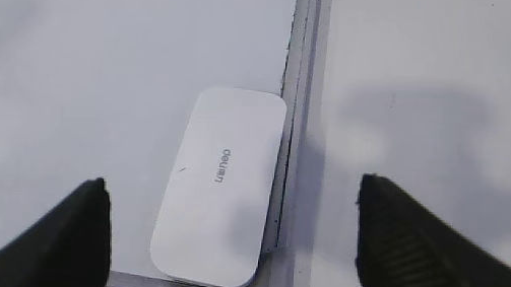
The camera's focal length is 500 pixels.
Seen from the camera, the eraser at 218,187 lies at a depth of 325 millimeters.
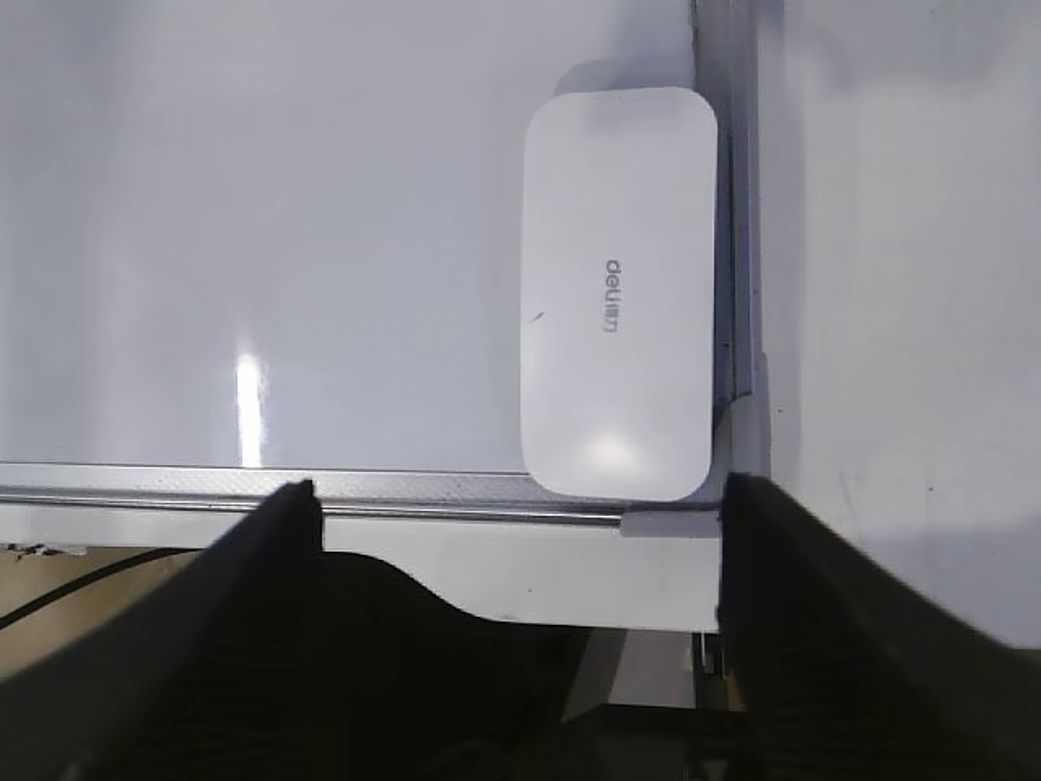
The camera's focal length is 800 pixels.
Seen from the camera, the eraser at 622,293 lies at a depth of 280 millimeters.
